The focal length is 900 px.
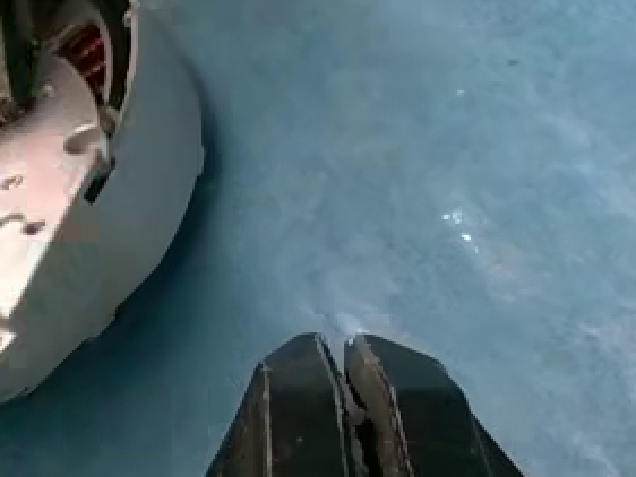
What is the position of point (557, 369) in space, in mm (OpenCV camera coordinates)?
(35, 20, 137)

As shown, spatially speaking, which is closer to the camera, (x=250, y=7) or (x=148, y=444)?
(x=148, y=444)

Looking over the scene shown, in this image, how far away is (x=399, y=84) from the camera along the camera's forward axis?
6.74 inches

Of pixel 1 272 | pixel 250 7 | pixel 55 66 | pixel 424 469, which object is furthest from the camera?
pixel 250 7

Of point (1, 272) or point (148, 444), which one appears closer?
point (1, 272)

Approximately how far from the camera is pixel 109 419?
0.512 feet

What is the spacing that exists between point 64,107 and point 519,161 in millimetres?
75

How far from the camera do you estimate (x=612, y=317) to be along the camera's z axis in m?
0.138

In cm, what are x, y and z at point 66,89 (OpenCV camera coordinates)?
(-4.0, -2.4, 14.3)

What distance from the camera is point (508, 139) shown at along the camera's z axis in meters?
0.157

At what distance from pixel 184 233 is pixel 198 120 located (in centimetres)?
2.2

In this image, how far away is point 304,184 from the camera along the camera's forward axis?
16.8cm

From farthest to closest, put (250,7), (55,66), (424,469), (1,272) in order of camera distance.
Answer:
(250,7)
(55,66)
(1,272)
(424,469)

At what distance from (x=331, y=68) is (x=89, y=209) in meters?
0.067

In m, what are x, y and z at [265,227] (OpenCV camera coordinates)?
(-0.010, -0.002, 0.167)

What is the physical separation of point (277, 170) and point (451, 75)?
0.036 metres

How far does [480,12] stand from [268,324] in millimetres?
70

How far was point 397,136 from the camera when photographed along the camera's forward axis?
0.545 ft

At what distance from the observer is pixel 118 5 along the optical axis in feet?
0.523

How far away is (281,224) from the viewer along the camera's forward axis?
166 mm

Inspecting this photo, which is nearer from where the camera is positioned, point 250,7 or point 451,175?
point 451,175

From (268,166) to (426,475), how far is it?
0.361ft

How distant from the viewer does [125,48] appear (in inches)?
6.06
